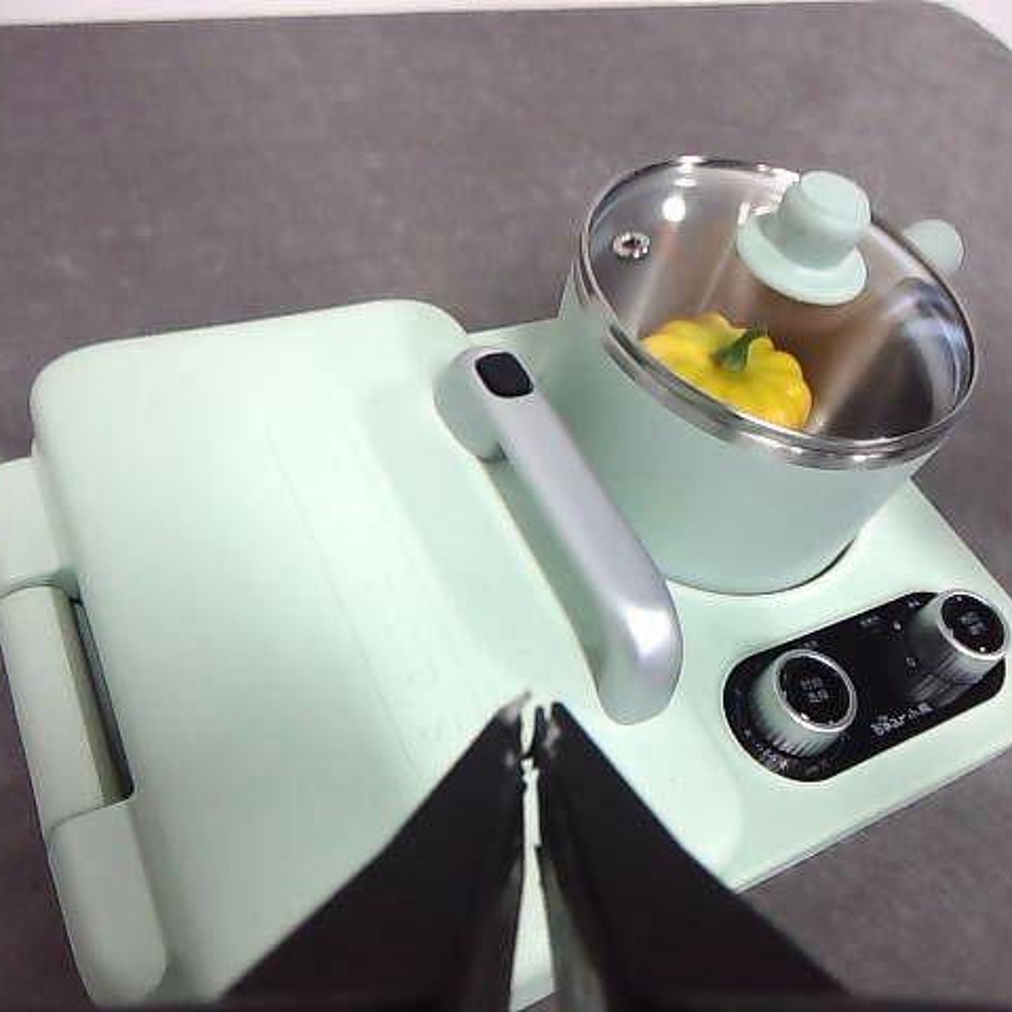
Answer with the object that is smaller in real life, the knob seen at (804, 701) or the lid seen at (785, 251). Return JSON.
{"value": "knob"}
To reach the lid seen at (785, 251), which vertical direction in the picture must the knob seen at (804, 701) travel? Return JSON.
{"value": "up"}
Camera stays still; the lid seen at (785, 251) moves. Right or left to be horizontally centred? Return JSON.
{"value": "left"}
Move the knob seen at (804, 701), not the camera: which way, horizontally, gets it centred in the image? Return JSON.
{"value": "left"}
